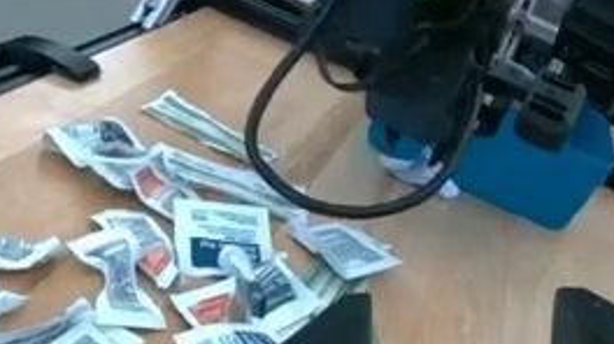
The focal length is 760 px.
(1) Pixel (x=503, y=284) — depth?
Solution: Depth: 464 mm.
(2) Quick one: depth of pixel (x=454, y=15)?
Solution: It's roughly 377 mm from the lens.
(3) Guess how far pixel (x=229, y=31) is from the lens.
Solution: The depth is 683 mm.
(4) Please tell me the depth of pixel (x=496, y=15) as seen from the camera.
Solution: That's 407 mm.
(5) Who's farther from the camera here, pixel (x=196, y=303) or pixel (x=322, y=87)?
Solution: Farther: pixel (x=322, y=87)
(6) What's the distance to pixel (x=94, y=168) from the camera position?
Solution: Estimated at 412 mm.
